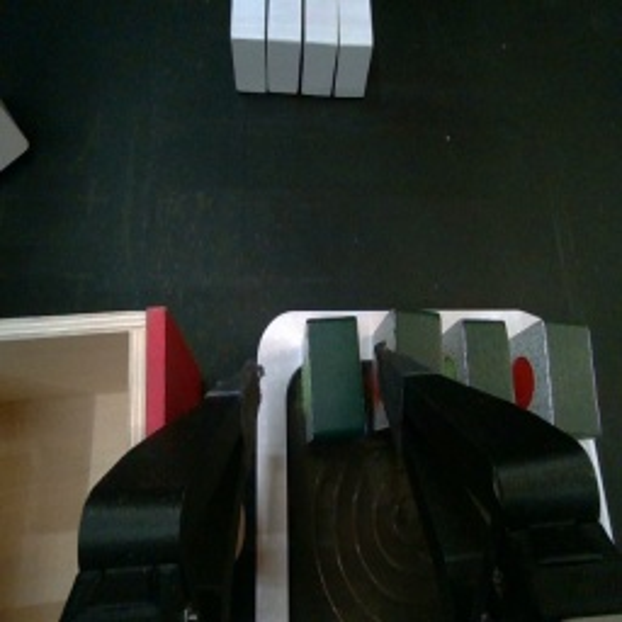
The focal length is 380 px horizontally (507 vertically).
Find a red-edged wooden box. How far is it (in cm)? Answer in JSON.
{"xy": [86, 414], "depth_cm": 19.2}
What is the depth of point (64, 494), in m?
0.183
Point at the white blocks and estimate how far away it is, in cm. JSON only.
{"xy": [304, 44], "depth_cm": 23.3}
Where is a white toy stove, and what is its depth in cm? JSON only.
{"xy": [317, 523], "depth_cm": 17.8}
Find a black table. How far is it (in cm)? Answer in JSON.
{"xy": [292, 195], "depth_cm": 24.5}
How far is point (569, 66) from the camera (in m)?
0.290
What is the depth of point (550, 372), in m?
0.159
